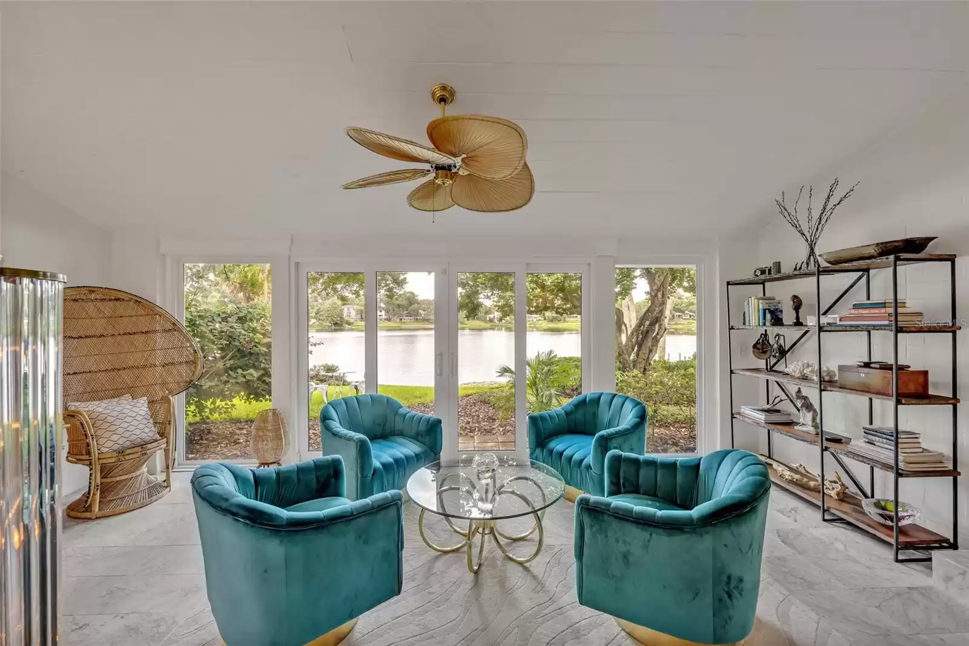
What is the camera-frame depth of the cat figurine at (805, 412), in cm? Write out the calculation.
Edge pixels: (800, 387), (808, 430)
Physical size parallel to the image plane ≈ 32.5 cm
Size in the image = √((808 - 800)² + (430 - 387)²) = 44 px
Focal length ≈ 420 px
Distance = focal length × physical size / size in the image = 420 × 32.5 / 44 = 310.2 cm
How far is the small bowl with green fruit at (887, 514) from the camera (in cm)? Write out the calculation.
Edge pixels: (861, 503), (918, 517)
Physical size parallel to the image plane ≈ 34.4 cm
Size in the image = √((918 - 861)² + (517 - 503)²) = 59 px
Distance = focal length × physical size / size in the image = 420 × 34.4 / 59 = 244.9 cm
